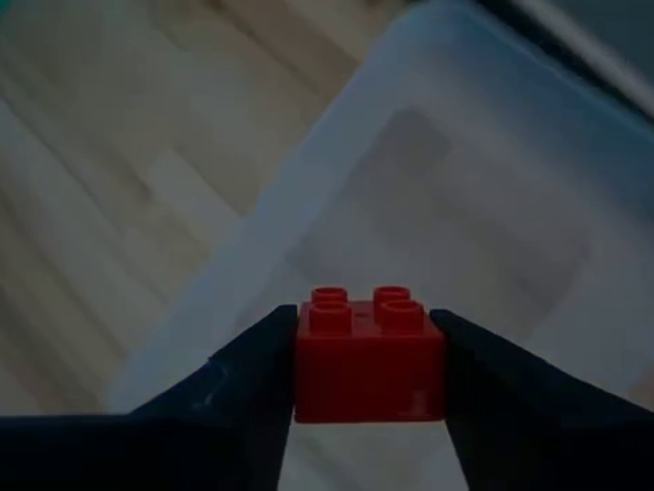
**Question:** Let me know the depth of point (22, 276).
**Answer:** Point (22, 276) sits about 0.225 m away.

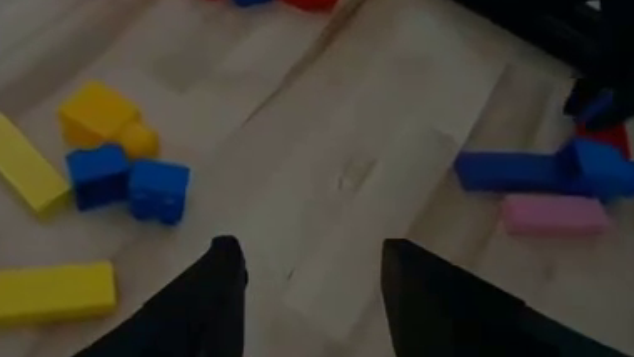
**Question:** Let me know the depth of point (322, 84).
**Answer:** Point (322, 84) sits about 0.417 m away.

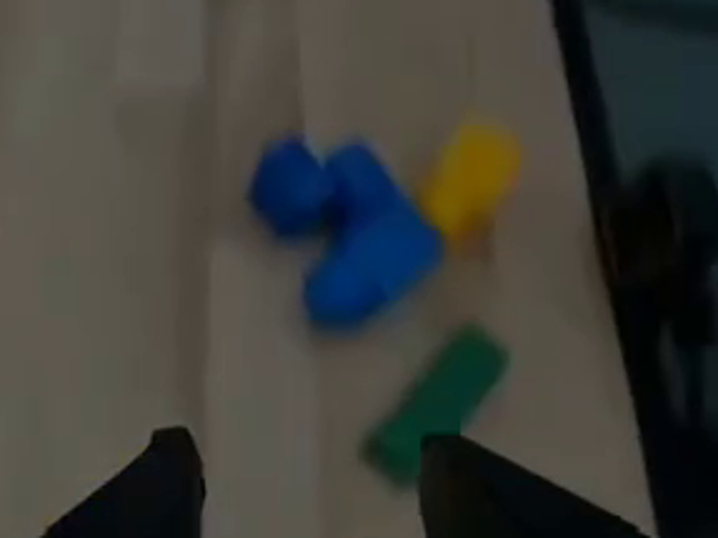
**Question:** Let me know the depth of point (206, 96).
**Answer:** Point (206, 96) sits about 0.395 m away.

